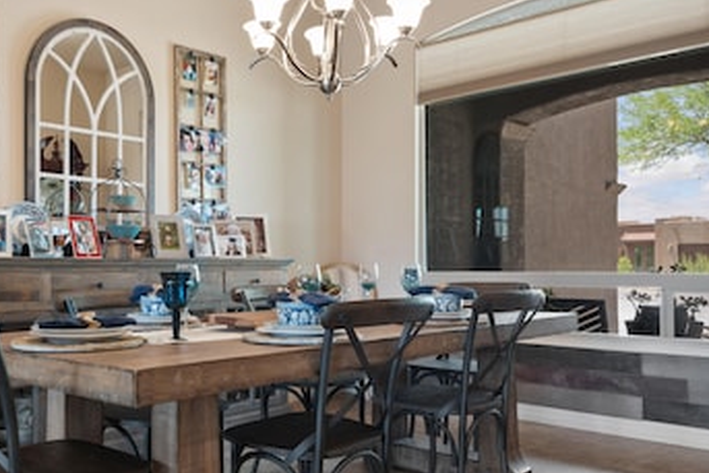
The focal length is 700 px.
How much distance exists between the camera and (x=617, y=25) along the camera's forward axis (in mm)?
4527

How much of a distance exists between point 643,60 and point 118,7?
3082 mm

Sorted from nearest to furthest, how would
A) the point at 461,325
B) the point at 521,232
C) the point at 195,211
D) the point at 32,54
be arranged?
the point at 461,325 → the point at 32,54 → the point at 195,211 → the point at 521,232

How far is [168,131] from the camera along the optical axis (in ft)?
13.8

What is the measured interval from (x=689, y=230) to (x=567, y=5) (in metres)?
1.57

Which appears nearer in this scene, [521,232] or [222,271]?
[222,271]

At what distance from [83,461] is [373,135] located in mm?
4008

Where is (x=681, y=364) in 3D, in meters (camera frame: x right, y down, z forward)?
(1.78, 0.72, 4.13)

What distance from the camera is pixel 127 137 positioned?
156 inches

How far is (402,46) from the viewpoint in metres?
5.23

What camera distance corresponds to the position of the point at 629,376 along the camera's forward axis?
429cm

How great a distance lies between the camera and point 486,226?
504 cm

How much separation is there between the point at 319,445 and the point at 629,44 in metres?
3.56

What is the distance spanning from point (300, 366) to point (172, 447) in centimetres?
37

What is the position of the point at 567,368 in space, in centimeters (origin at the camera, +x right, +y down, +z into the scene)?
(129, 83, 452)

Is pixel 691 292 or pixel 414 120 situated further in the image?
pixel 414 120

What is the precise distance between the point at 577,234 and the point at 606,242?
197 mm

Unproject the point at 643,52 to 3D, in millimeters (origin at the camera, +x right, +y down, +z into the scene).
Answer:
(1637, -1046, 4439)

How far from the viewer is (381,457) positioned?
212 centimetres

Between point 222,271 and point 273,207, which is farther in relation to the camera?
point 273,207

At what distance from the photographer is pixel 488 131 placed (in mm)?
5134

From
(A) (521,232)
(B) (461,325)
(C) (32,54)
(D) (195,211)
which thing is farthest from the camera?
(A) (521,232)

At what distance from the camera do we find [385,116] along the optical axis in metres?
5.30
